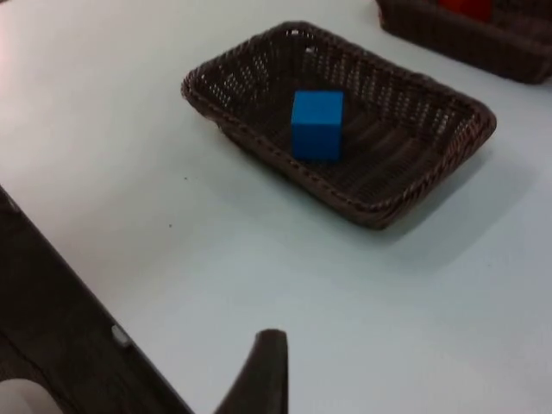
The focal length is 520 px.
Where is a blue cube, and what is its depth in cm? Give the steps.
Position in the image: (316, 114)
Edge pixels: (316, 160), (317, 91)
Apparent span = √((317 − 316)² + (160 − 91)²) = 69 px
Physical span ≈ 7.0 cm
Depth = focal length × physical span / apparent span = 520 × 7.0 / 69 = 52.8 cm
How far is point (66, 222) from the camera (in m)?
0.53
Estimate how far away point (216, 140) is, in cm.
59.8
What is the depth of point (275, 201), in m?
0.53
